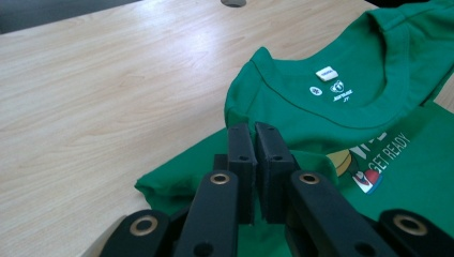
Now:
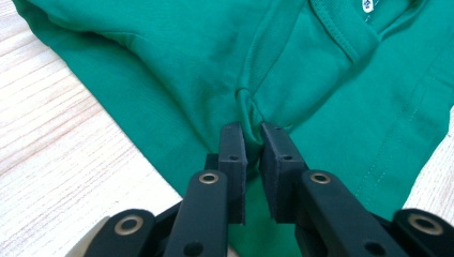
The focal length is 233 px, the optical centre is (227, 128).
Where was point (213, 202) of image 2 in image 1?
on the gripper
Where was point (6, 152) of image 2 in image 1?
out of view
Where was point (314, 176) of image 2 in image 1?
on the gripper
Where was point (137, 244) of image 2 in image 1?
on the gripper
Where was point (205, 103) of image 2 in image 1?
out of view
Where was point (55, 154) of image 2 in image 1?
out of view
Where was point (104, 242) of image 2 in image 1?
on the gripper
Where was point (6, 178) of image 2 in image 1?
out of view
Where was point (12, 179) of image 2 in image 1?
out of view
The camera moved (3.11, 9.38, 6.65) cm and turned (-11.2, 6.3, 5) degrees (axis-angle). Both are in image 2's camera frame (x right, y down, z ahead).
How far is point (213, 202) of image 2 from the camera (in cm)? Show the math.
Match in image 1: it moves with the camera, so can't triangulate
Estimated depth ≈ 6.0 cm
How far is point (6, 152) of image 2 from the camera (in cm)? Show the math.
Match in image 1: out of view, so can't triangulate
Estimated depth ≈ 10.6 cm
